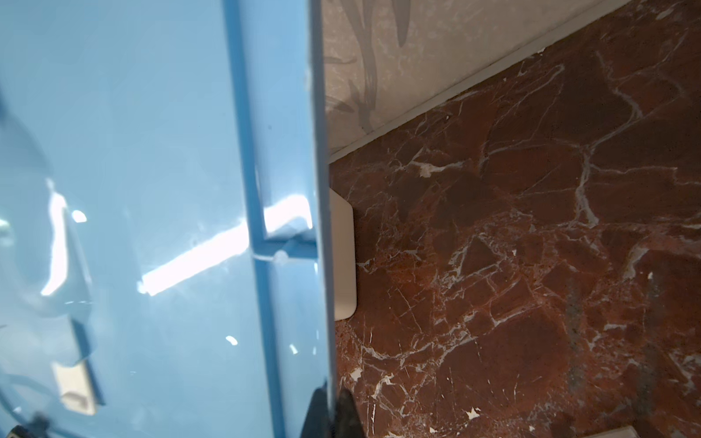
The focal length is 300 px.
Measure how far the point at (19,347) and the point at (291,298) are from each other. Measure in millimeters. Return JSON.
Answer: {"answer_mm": 141}
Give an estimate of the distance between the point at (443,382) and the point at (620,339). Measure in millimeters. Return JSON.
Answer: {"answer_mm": 164}
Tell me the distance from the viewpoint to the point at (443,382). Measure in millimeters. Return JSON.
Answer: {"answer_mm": 342}
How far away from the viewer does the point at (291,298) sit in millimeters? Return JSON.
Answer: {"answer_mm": 89}
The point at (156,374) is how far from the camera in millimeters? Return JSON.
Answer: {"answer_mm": 113}
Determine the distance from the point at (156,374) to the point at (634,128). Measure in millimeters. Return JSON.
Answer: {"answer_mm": 428}
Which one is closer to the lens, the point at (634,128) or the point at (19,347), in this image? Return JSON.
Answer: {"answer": "point at (19,347)"}
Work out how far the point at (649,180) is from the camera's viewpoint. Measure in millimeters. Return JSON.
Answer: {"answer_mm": 294}
